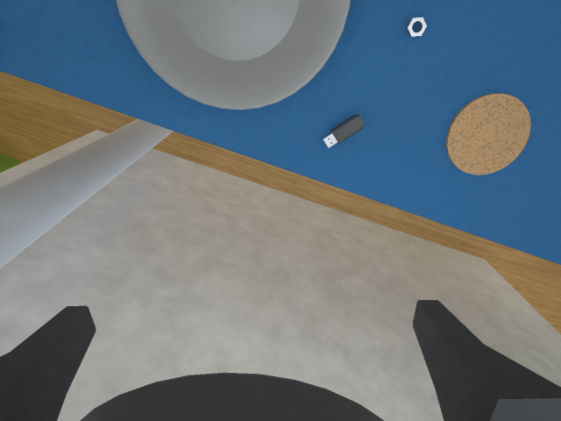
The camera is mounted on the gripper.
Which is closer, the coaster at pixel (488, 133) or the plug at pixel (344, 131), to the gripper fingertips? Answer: the plug
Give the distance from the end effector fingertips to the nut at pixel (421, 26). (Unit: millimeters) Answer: 347 mm
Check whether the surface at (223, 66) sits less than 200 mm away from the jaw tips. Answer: no
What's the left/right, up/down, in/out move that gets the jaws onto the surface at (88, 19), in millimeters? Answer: left: 176 mm, up: 89 mm, forward: 305 mm
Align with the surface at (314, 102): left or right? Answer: right
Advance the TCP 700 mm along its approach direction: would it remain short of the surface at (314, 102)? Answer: no
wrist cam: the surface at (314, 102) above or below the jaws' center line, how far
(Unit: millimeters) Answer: up: 11 mm
